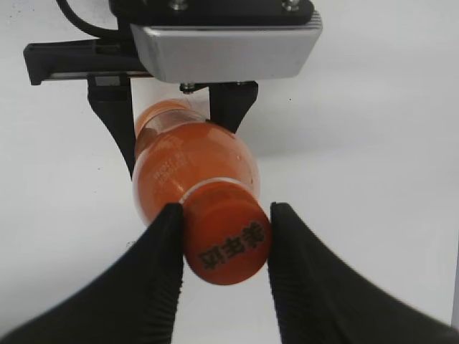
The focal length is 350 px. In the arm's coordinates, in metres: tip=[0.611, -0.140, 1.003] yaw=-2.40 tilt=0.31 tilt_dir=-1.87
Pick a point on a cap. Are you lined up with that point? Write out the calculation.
Cap: at (227, 241)
Going straight down, the gripper lands at: (227, 232)
Gap right in the image: about -0.003 m
Gap up in the image: about 0.003 m
Image right, in the arm's axes = (cos(yaw), sin(yaw)) = (cos(-2.40), sin(-2.40)) = (-0.737, -0.675)
Image up, in the arm's axes = (-sin(yaw), cos(yaw)) = (0.675, -0.737)
Move = gap right * image right + gap up * image up = -0.003 * (-0.737, -0.675) + 0.003 * (0.675, -0.737) = (0.004, 0.000) m
New position = tip + move = (0.611, -0.140) + (0.004, 0.000) = (0.615, -0.140) m
Distance to move = sqrt(0.004^2 + 0.000^2) = 0.004 m
Lined up (within 0.02 m)? 0.004 < 0.02, so yes
